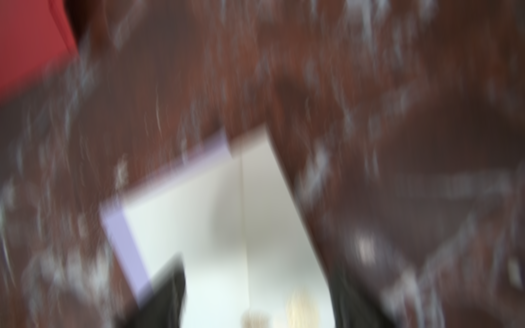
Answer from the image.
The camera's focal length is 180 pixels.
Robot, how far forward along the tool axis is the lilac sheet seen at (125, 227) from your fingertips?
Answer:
0.037 meters
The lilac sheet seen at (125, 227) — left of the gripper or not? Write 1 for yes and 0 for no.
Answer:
1
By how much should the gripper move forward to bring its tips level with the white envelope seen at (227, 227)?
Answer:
0.028 meters
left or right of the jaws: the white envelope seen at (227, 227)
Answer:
left
